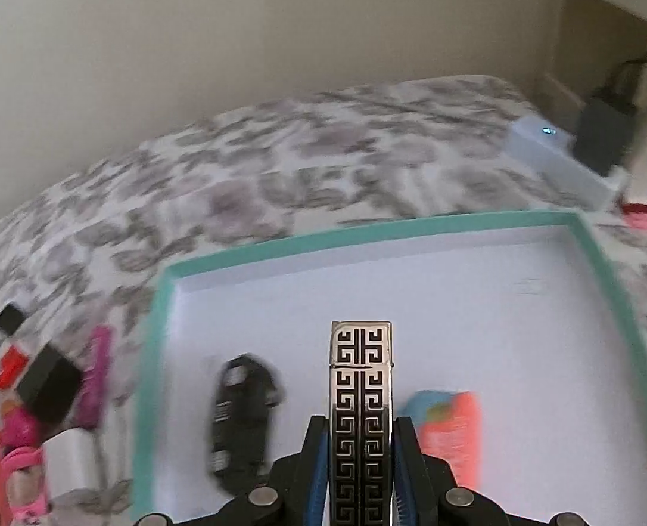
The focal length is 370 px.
In this picture, how far from the camera is the bed seen at x=290, y=167?
1) 57.5 centimetres
2) 33.7 centimetres

2

In this picture, how far from the camera is the black toy car seen at x=242, y=417?
1) 31.7 centimetres
2) 16.4 centimetres
3) 61.6 centimetres

2

In this picture, how far from the camera is the teal-edged tray seen at x=627, y=340?
1) 75.7 centimetres
2) 7.6 centimetres
3) 16.3 centimetres
4) 35.2 centimetres

3

In this picture, how far from the camera is pixel x=63, y=279?
1) 146.3 centimetres
2) 67.8 centimetres
3) 31.4 centimetres
4) 315.6 centimetres

3

In this picture, how far from the camera is pixel x=602, y=326?
1) 18.8 centimetres
2) 33.3 centimetres

1

In this picture, how far from the camera is pixel x=586, y=492?
1) 21.9 centimetres
2) 12.9 centimetres

2

Please estimate how far the black toy car seen at x=242, y=417 lies from pixel x=586, y=492.
1) 18.9 centimetres
2) 41.6 centimetres

1

